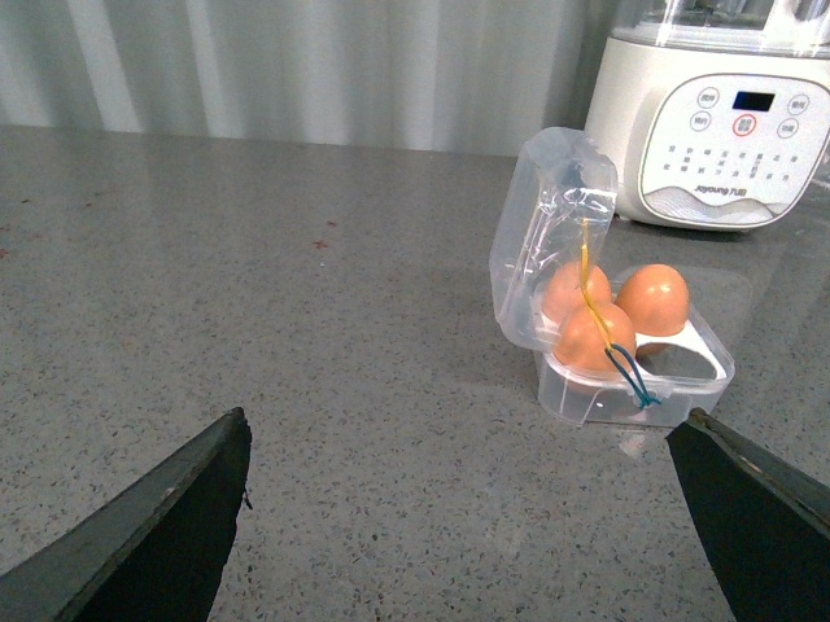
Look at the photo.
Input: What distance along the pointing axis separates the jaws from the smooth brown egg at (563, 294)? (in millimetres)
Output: 145 mm forward.
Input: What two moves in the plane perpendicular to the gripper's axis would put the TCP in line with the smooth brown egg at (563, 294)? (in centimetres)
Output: It's 6.4 cm right and 4.6 cm down.
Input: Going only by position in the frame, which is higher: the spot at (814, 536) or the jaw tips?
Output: In the frame, the jaw tips appear higher than the spot at (814, 536).
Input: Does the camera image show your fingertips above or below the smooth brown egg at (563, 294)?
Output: The fingertips appear below the smooth brown egg at (563, 294) in the camera image.
